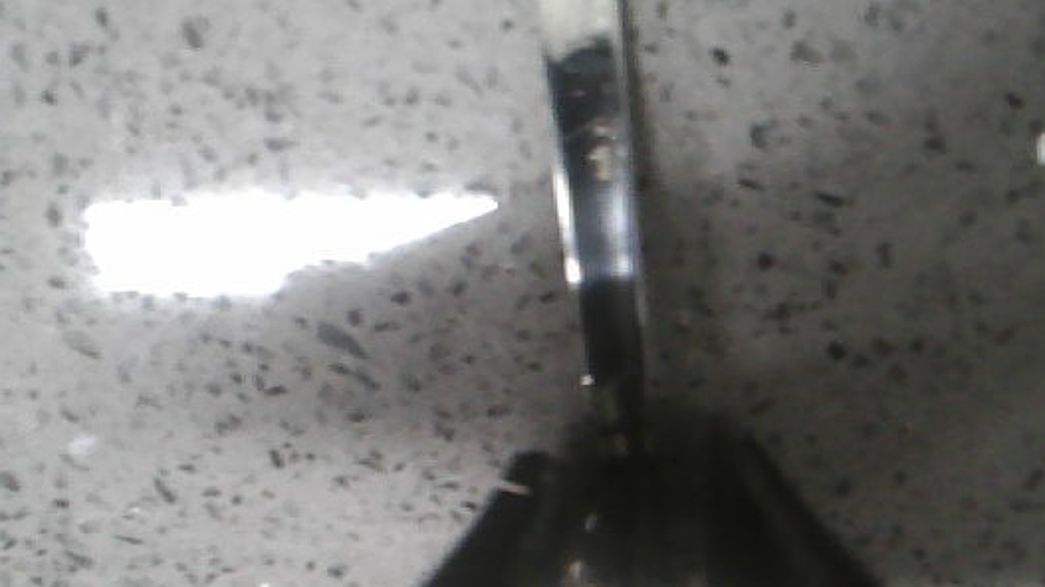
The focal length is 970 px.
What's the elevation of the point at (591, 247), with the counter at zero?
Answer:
~0 mm
